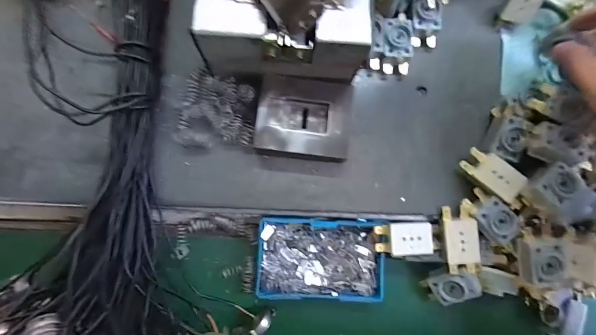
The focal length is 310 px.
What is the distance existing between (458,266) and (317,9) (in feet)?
0.802

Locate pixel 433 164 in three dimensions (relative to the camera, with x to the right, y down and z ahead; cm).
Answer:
(12.7, -0.2, 29.4)

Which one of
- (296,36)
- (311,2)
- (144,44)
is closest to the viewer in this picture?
(311,2)

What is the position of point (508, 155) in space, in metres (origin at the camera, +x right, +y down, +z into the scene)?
(0.190, -0.011, 0.283)

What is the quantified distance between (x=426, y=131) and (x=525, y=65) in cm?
12.2

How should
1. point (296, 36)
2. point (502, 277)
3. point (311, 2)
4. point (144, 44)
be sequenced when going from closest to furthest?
1. point (311, 2)
2. point (296, 36)
3. point (144, 44)
4. point (502, 277)

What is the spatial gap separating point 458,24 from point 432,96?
0.257 ft

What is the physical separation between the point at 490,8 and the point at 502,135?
137 millimetres

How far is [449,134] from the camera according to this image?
29.8 centimetres

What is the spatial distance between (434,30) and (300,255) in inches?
9.76

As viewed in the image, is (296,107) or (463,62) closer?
(296,107)

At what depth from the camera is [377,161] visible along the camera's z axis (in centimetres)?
29.2

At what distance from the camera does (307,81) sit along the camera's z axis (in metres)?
0.268

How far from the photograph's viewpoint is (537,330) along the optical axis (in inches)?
12.30

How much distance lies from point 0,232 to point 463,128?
44.3 cm

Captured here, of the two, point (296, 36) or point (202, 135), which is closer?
point (296, 36)

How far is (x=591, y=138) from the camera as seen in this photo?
266 mm

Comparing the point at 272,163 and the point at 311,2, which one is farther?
the point at 272,163

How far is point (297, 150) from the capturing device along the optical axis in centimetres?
26.4

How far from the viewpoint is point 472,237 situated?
27.2 cm

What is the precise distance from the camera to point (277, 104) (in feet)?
0.893

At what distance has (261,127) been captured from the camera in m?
0.266

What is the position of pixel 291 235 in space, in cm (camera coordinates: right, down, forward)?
(-0.6, 6.4, 29.6)
